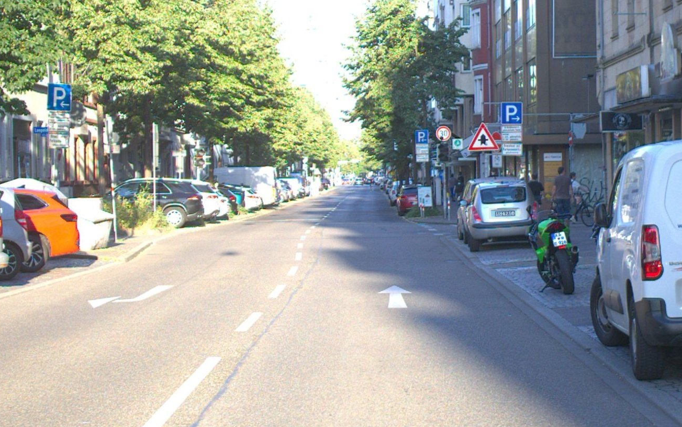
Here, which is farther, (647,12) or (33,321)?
(647,12)

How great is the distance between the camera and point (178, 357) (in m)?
16.0

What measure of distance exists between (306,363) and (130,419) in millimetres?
3822

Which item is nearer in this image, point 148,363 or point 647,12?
point 148,363

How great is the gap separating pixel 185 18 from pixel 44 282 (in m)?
31.7

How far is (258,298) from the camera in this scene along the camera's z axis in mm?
24612

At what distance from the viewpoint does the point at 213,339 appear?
17954 mm

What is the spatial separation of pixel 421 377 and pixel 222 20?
56.9 m

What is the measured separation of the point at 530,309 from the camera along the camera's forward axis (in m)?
22.3

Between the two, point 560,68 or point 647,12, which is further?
point 560,68

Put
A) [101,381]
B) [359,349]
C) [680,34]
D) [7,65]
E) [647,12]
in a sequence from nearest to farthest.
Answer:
1. [101,381]
2. [359,349]
3. [7,65]
4. [680,34]
5. [647,12]

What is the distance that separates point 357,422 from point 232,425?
808 millimetres

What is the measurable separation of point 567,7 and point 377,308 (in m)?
48.5

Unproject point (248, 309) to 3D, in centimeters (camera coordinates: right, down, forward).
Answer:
(-115, 119, 2237)

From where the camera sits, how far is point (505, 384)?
13915mm

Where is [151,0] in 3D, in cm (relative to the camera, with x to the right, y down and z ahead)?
(-607, -679, 5771)

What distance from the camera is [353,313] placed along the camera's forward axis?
21.6 m

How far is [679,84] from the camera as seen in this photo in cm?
3414

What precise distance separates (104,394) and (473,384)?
9.26 ft

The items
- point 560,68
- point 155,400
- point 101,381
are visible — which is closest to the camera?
point 155,400

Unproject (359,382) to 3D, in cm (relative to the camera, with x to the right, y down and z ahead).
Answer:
(14, 131, 1404)

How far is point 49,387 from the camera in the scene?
13.6 m

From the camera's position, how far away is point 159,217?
5674cm
